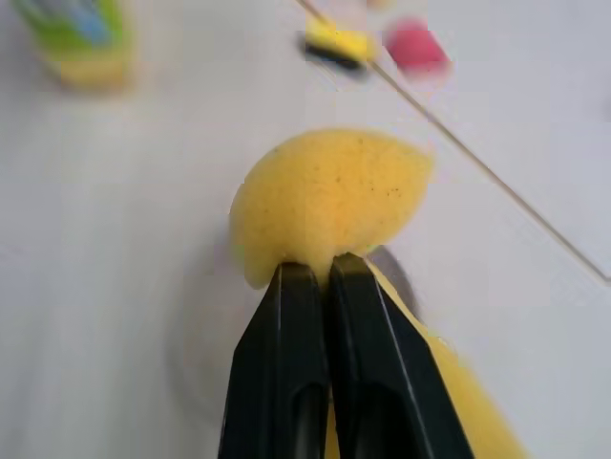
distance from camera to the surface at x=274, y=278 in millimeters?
80
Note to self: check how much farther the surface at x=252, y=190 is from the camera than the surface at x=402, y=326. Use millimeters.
26
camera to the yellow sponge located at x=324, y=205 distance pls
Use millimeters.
90
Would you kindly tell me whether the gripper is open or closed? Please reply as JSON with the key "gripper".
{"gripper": "closed"}
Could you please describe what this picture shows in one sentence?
A black gripper pinches a soft yellow piece of material above a pale surface, with a few blurry colourful objects and a thin stick or cord in the background.
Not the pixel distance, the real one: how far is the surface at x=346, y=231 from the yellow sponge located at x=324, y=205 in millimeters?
9
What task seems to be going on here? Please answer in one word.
Grasping
